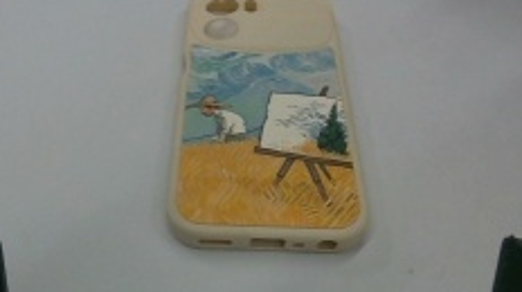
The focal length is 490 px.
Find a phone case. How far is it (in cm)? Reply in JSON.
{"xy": [266, 194], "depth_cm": 19.7}
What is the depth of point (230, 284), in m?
0.186
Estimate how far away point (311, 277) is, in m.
0.188
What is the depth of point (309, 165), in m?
0.206
